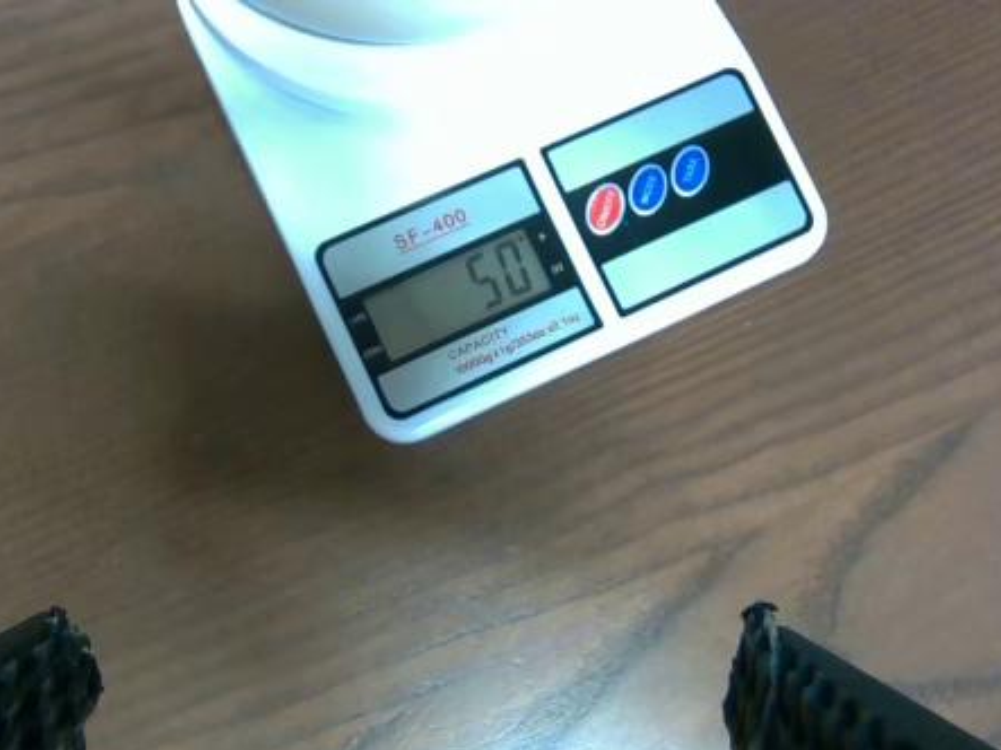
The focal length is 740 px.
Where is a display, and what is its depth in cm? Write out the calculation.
Position in the image: (489, 281)
Edge pixels: (376, 329), (537, 258)
Size in the image = sqrt((537 - 376)**2 + (329 - 258)**2) = 176 px
Actual size ~ 5.1 cm
Depth = focal length * actual size / size in the image = 740 * 5.1 / 176 = 21.4 cm
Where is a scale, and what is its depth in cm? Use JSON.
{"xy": [529, 170], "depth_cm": 21.6}
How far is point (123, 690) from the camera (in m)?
0.208
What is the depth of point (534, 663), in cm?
20.9
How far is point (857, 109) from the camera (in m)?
0.241
